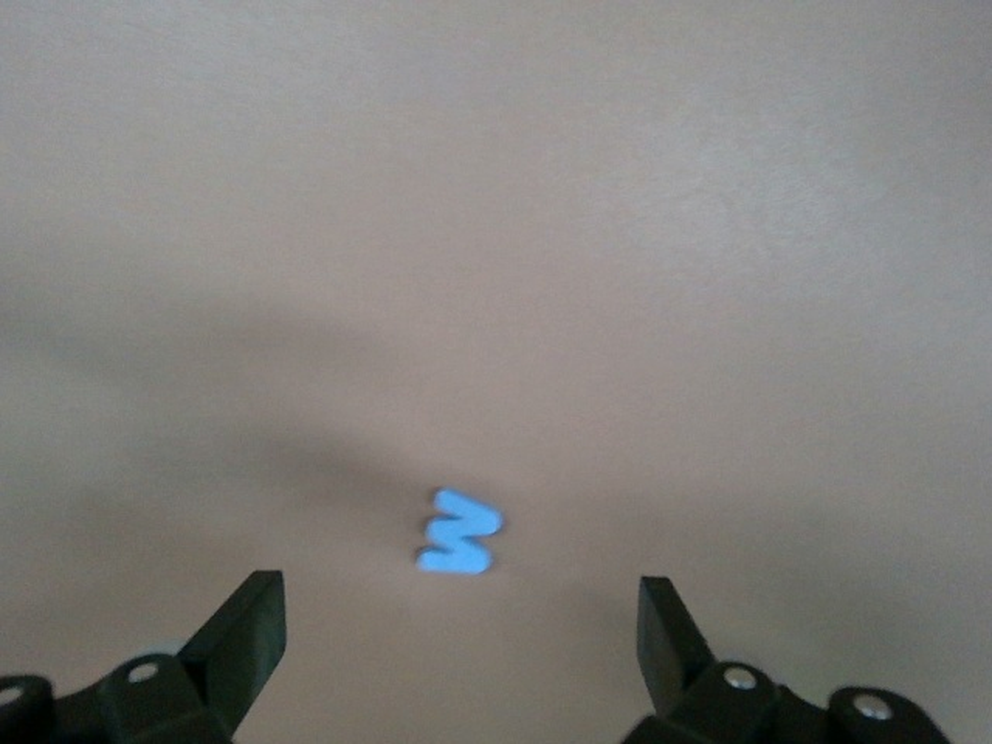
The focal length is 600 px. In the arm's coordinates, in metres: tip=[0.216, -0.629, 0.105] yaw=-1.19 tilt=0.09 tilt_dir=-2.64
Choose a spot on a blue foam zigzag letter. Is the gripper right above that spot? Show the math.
Blue foam zigzag letter: pixel (459, 554)
Going straight down, the gripper lands at: (475, 472)
Offset right in the picture ~ -0.009 m
Offset up in the picture ~ -0.036 m
Picture right, in the arm's axes = (cos(yaw), sin(yaw)) = (cos(-1.19), sin(-1.19)) = (0.372, -0.928)
Picture up, in the arm's axes = (-sin(yaw), cos(yaw)) = (0.928, 0.372)
Move = offset right * picture right + offset up * picture up = -0.009 * (0.372, -0.928) + (-0.036) * (0.928, 0.372) = (-0.037, -0.005) m
Target = tip + move = (0.216, -0.629) + (-0.037, -0.005) = (0.179, -0.634) m
Distance to move = sqrt((-0.037)**2 + (-0.005)**2) = 0.037 m
Lined up (within 0.02 m)? 0.037 >= 0.02, so no
